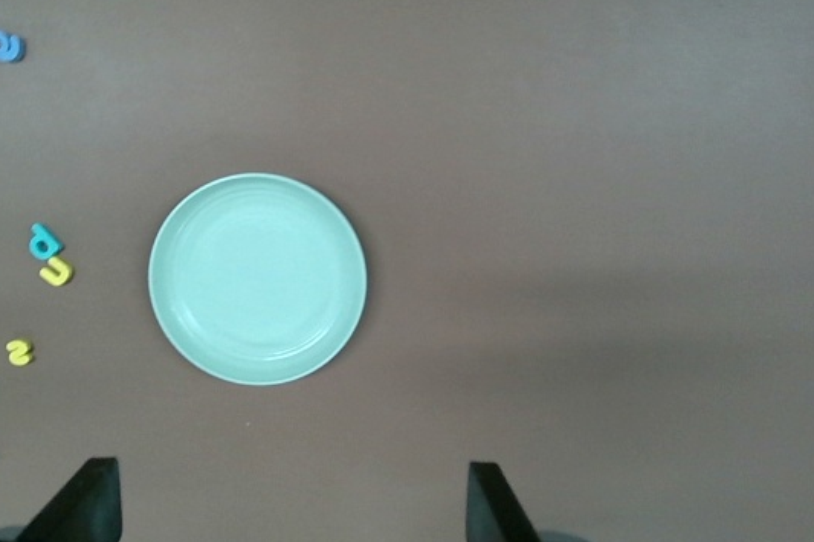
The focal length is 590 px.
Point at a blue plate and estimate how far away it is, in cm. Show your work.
Pixel: (258, 280)
Edges: (148, 279), (365, 279)
Apparent size = 365 - 148 = 217 px
Actual size ~ 19.9 cm
Distance = focal length * actual size / apparent size = 590 * 19.9 / 217 = 54.1 cm
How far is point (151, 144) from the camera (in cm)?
54.4
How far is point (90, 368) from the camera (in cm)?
58.3
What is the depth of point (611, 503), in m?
0.602
